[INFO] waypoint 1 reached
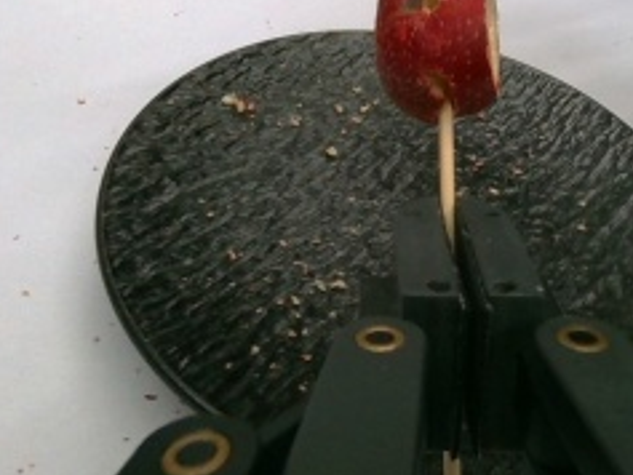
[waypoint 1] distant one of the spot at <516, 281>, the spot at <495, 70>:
spot at <495, 70>
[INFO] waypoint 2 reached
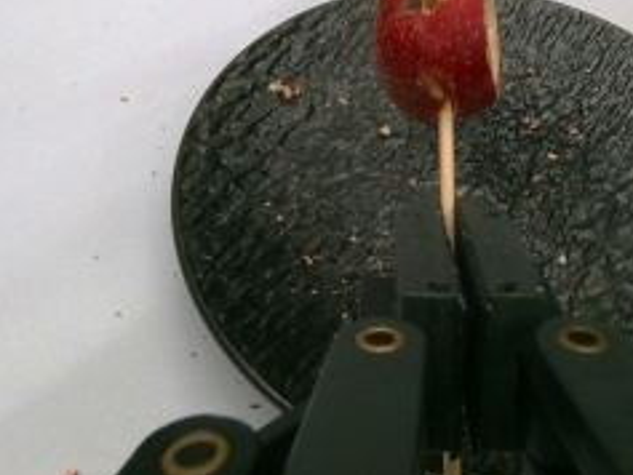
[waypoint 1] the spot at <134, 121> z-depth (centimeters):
20.7
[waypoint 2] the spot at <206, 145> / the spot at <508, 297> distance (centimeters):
14.7
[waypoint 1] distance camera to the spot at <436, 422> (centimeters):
8.0
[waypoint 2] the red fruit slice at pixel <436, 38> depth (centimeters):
9.7
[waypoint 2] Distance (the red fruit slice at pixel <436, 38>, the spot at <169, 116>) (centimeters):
16.2
